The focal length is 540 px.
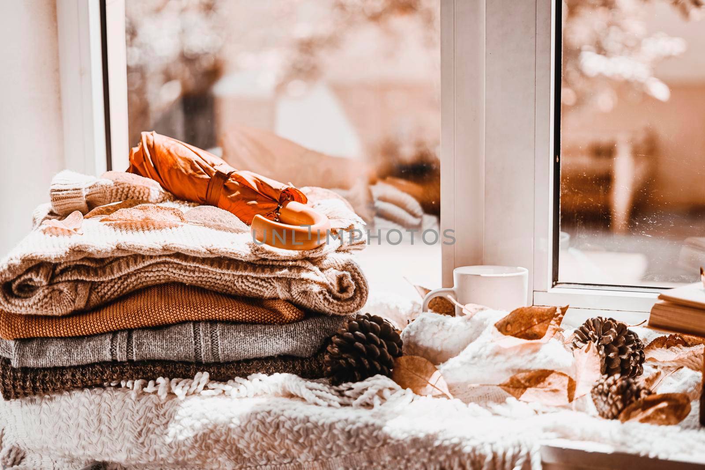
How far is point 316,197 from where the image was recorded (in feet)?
2.62

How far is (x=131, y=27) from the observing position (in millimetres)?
1048

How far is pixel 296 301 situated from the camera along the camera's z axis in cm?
59

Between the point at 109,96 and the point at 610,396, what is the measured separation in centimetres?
103

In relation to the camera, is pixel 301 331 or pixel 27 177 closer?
pixel 301 331

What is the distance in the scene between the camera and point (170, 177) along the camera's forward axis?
2.54ft

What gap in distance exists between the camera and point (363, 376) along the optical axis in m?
0.56

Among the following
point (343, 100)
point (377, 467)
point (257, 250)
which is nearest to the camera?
point (377, 467)

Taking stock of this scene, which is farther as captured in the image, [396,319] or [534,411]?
[396,319]

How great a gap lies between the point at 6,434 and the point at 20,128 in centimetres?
63

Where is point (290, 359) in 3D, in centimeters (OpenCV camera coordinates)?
(-7, 14, 59)

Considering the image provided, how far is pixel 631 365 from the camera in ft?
1.87

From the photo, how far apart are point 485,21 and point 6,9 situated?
831 millimetres

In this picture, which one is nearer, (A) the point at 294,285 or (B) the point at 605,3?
(A) the point at 294,285

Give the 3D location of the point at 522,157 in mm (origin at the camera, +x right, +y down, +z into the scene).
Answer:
(267, -122, 843)

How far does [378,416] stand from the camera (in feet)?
1.59

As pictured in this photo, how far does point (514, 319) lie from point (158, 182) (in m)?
0.53

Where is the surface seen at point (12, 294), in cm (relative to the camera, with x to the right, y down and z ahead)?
(-33, 6, 52)

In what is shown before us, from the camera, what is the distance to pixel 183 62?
1.02 m

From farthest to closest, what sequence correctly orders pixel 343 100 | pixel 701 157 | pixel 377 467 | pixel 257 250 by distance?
pixel 343 100
pixel 701 157
pixel 257 250
pixel 377 467

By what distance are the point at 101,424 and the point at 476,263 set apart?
1.97ft

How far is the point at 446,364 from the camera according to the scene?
1.82 feet

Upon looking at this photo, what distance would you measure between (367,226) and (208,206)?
0.34 m
